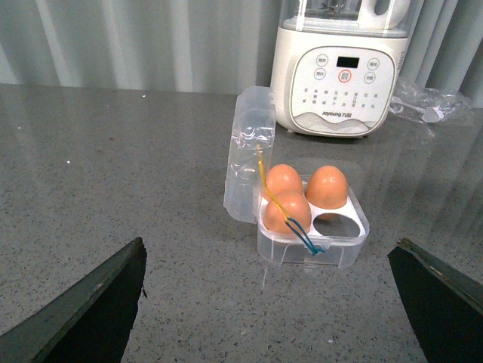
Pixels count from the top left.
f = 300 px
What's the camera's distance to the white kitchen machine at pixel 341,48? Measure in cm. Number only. 43.1
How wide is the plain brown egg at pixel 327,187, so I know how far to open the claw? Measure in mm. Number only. 40
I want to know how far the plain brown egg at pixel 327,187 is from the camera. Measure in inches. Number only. 11.8
